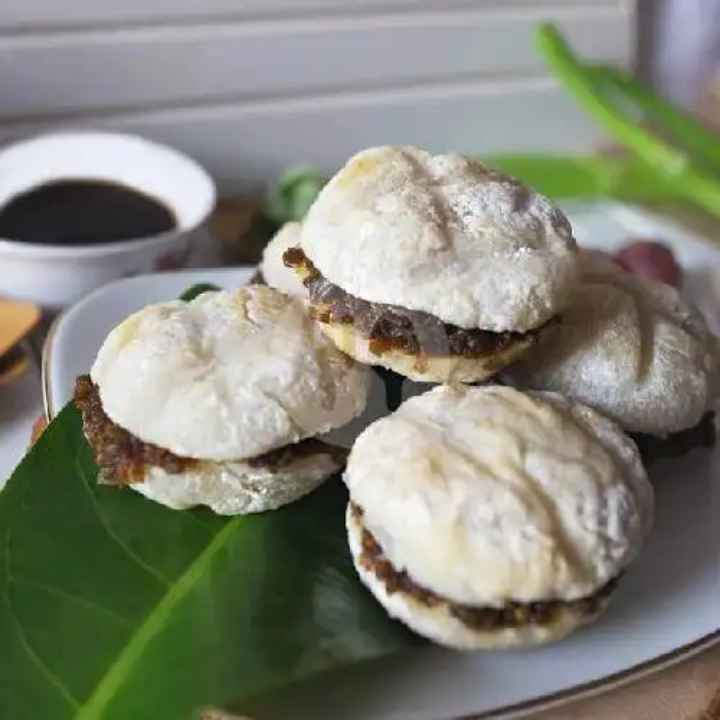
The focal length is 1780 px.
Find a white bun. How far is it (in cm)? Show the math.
Pixel: (500, 496)
Opposite edges: (347, 470), (650, 519)
Size in pixels = sqrt((650 - 347)^2 + (519 - 470)^2) = 307 px
Real size: about 7.8 cm
Distance from the camera = focal length * real size / size in pixels = 1780 * 7.8 / 307 = 45.2 cm
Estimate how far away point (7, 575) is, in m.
0.473
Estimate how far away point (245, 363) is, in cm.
48.3
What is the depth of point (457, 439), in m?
0.462
